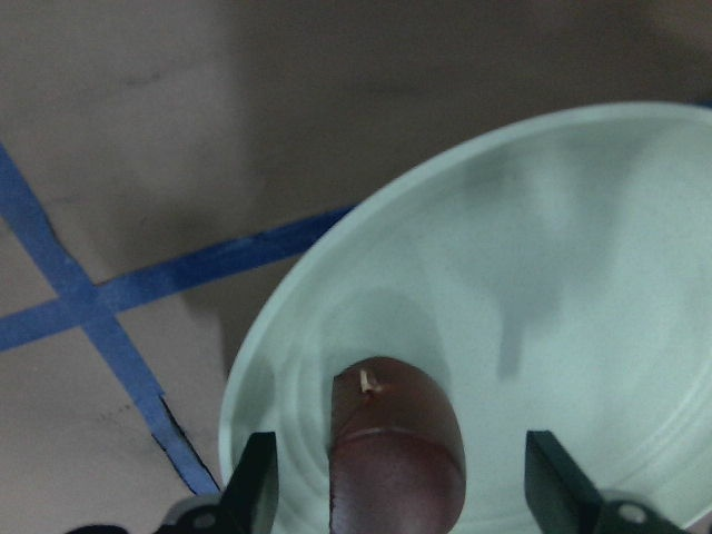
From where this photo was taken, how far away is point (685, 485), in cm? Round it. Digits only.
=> 20
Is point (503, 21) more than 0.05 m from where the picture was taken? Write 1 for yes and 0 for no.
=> 1
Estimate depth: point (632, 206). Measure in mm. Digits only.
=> 145
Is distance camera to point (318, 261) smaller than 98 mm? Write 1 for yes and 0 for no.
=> 0
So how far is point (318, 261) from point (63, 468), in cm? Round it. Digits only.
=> 11
